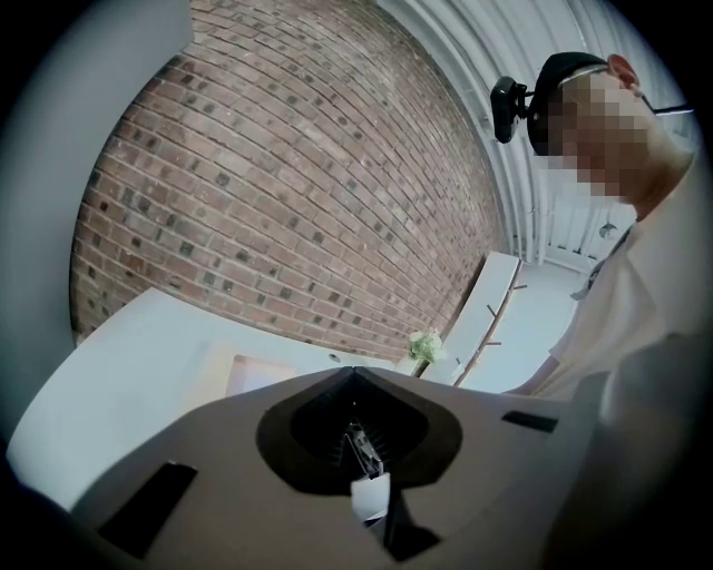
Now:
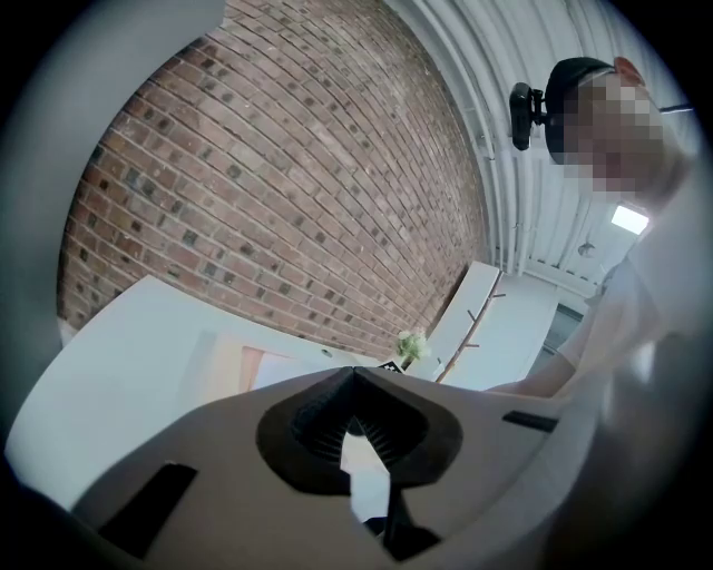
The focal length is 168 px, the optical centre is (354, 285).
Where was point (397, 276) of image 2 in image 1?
[407, 273]
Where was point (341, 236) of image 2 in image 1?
[341, 234]
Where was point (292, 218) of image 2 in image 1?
[286, 220]
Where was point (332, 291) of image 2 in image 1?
[336, 292]
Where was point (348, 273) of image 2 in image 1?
[352, 273]
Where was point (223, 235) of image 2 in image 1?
[218, 243]
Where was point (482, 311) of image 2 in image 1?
[503, 305]
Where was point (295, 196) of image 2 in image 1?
[287, 197]
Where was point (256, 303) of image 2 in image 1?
[258, 309]
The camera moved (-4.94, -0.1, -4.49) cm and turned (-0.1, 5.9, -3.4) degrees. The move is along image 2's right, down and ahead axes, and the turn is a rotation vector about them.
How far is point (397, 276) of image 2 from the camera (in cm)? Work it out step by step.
Match in image 1: (407, 273)
Lens distortion: small
Corrected for the turn = (407, 273) rotated by (0.1, -5.9, 3.4) degrees = (389, 276)
Parallax in x = 389 - 397 = -8 px, too small to triangulate
Depth ≈ 92.1 cm
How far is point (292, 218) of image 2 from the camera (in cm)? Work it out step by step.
Match in image 1: (286, 220)
Lens distortion: small
Corrected for the turn = (286, 220) rotated by (0.1, -5.9, 3.4) degrees = (269, 212)
Parallax in x = 269 - 292 = -23 px
Pixels from centre = 269 - 354 = -85 px
Depth = (focal length × move right - pixels from centre × move ahead) / parallax = (168 × (-4.94) - (-85) × (-4.49)) / (-23) = (-829.92 - 381.65) / (-23) = -1211.57 / (-23) = 52.7 cm
